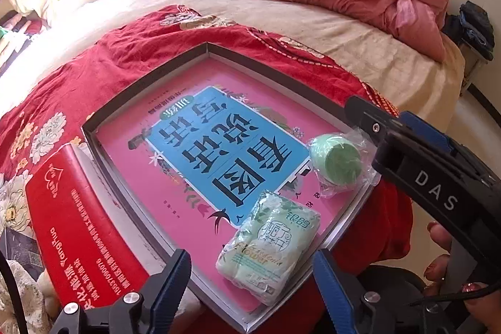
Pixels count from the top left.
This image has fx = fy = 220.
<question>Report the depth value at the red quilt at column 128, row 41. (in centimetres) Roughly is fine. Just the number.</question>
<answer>34</answer>
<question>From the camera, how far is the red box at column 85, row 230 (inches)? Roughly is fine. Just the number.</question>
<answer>4</answer>
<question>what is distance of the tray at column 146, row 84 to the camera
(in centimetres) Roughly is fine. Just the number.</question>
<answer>26</answer>
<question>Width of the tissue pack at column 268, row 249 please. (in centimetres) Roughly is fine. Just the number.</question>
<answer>5</answer>
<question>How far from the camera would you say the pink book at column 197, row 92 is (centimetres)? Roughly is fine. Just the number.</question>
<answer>27</answer>
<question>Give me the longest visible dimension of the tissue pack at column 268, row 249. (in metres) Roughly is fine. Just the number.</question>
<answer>0.08</answer>
